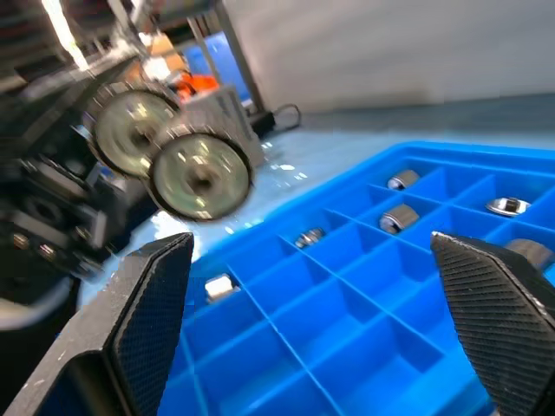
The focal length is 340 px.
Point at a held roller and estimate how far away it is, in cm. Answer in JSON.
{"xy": [199, 174], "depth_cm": 11.7}
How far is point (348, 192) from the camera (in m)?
0.354
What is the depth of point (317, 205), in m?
0.344
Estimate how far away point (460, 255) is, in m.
0.088
